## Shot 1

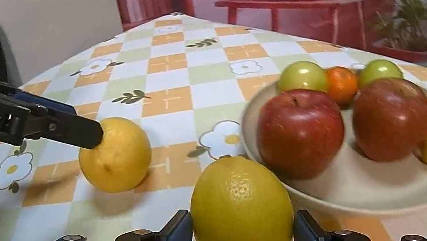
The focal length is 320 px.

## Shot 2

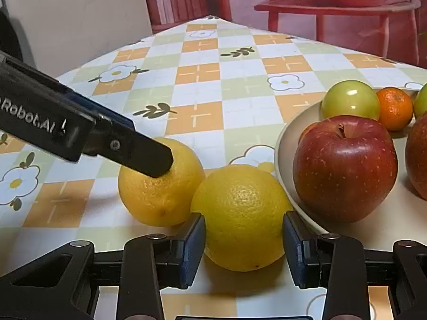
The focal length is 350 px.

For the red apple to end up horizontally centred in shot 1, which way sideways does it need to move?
left
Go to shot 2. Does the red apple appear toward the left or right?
right
